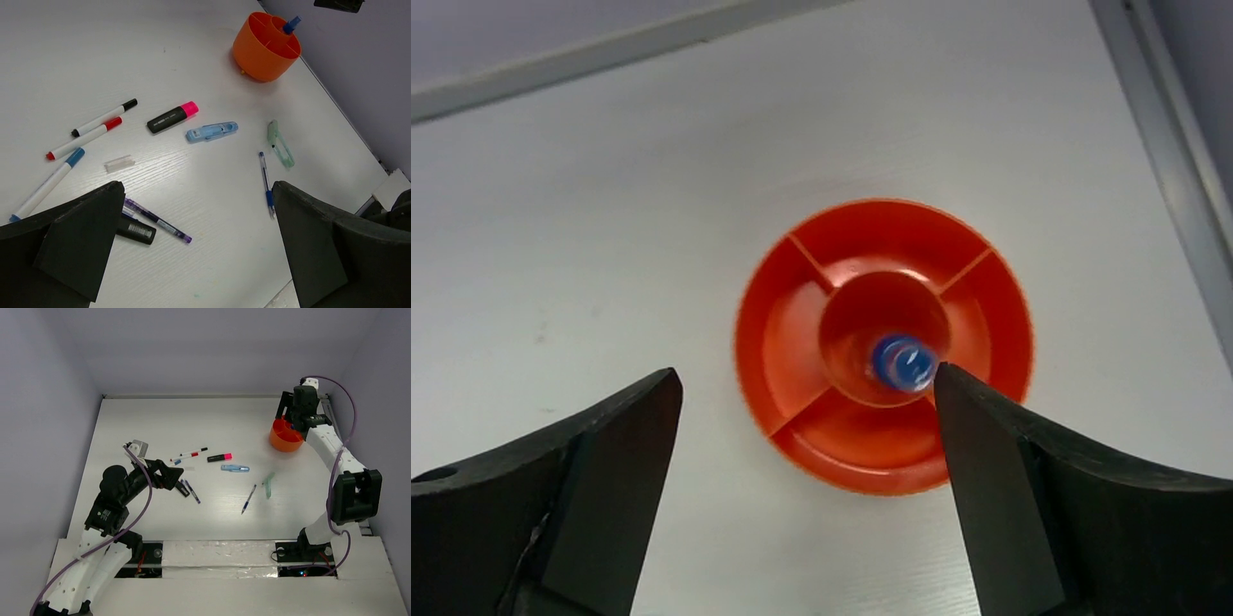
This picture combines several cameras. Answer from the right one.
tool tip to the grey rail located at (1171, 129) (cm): 37.7
